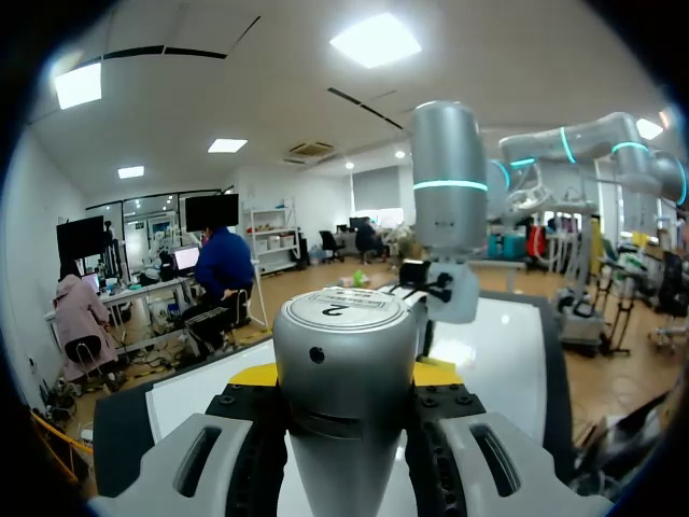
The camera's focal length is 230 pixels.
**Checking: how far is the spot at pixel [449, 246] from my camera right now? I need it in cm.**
24.3 cm

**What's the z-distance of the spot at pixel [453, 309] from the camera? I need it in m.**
0.256 m

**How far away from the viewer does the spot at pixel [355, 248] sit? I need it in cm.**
592.1 cm

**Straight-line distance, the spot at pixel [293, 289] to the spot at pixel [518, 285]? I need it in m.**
3.622 m

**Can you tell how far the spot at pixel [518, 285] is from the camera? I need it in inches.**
107.5 in

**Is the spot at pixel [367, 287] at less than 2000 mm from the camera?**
no

